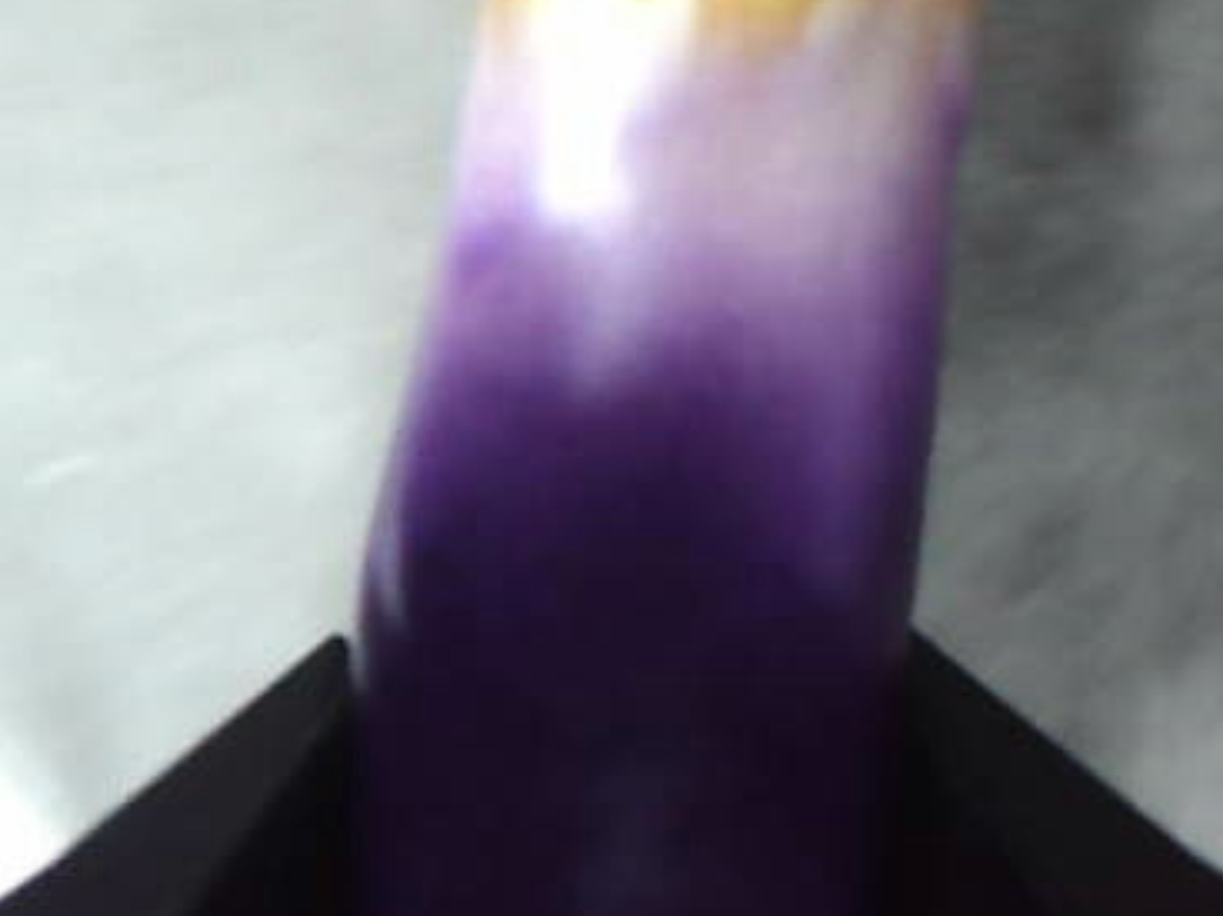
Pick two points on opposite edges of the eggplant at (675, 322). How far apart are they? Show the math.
Actual span ≈ 3.2 cm
Opposite edges: (435, 298), (939, 349)
Apparent span = √((939 - 435)² + (349 - 298)²) = 507 px
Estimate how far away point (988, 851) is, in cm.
8.7
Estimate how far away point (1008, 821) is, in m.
0.087
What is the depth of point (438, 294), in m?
0.096
